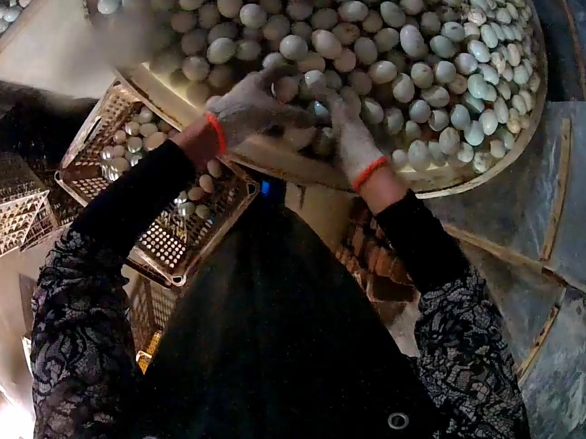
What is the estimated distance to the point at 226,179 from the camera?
745 mm

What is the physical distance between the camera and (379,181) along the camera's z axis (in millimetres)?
329

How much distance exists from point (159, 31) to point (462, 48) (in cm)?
51.4

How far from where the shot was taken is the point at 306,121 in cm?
35.1

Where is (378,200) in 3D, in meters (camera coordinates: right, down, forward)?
(0.107, -0.023, 0.334)

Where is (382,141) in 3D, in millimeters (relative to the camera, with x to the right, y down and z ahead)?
(152, -130, 436)

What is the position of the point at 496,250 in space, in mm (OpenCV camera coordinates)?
(608, 83, 654)

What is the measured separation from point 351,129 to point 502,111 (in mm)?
369

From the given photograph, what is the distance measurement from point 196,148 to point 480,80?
19.40 inches

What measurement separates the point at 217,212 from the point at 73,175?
42.1cm

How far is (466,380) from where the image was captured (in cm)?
16.2

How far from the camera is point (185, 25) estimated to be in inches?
12.58

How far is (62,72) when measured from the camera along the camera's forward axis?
0.52 m

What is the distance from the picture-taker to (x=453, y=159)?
43.1cm

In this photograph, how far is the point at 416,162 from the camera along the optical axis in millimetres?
424

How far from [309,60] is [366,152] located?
0.17 metres

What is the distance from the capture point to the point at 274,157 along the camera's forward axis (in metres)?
0.37
